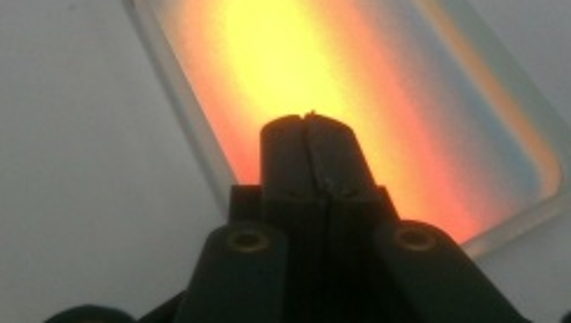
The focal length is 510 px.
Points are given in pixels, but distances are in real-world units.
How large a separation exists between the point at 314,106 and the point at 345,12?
2.9cm

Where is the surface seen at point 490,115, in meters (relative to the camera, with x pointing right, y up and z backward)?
(0.050, 0.011, -0.128)

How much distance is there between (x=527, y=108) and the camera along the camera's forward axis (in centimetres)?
12.9

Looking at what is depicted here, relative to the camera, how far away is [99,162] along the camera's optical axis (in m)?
0.120

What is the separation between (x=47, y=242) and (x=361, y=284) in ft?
0.248

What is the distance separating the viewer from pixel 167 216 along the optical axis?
117mm

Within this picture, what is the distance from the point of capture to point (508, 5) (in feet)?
0.454

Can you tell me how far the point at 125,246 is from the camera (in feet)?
0.375

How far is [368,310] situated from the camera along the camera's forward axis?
7.2 cm

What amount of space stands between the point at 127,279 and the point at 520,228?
0.290 ft

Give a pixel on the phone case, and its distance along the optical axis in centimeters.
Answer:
(324, 26), 13.5 centimeters

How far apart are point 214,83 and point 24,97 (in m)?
0.049

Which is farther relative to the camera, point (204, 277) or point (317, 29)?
point (317, 29)

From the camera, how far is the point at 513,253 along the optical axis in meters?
0.117

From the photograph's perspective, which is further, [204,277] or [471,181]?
[471,181]

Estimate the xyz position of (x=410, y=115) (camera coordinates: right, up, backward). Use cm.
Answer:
(3.1, 1.1, -12.7)

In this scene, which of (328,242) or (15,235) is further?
(15,235)

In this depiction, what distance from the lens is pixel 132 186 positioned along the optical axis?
0.119m
